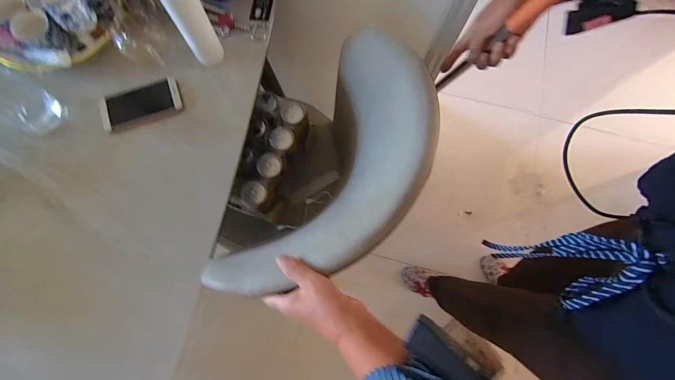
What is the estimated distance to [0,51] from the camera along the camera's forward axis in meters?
0.555

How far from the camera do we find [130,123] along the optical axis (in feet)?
1.781

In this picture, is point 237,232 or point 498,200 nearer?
point 237,232

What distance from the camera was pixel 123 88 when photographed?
567mm

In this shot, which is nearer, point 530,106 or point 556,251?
point 556,251

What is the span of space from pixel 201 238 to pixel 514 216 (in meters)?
1.183

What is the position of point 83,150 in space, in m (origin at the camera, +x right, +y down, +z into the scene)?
(-0.443, -0.069, 0.536)

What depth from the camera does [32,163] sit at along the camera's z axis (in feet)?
1.764

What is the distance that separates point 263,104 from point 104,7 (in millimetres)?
330

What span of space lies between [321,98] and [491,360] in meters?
1.056

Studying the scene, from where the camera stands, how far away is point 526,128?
4.579 feet

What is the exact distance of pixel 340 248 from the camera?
377mm

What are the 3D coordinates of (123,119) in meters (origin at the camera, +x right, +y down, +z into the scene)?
(-0.379, -0.125, 0.546)

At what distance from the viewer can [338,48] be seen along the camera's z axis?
877 mm

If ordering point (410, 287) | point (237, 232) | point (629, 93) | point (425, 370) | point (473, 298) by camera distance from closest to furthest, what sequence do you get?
point (425, 370) < point (237, 232) < point (473, 298) < point (410, 287) < point (629, 93)

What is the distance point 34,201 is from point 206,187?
27.4cm

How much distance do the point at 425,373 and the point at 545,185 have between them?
52.36 inches

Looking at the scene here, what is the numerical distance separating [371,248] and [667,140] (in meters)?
1.605

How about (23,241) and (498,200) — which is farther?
(498,200)

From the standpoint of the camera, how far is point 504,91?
4.360ft

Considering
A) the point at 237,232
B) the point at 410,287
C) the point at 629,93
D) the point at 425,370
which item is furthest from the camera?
the point at 629,93

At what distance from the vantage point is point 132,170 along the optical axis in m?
0.523

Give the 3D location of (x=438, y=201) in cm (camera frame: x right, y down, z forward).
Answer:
(41.5, 4.9, 126.2)
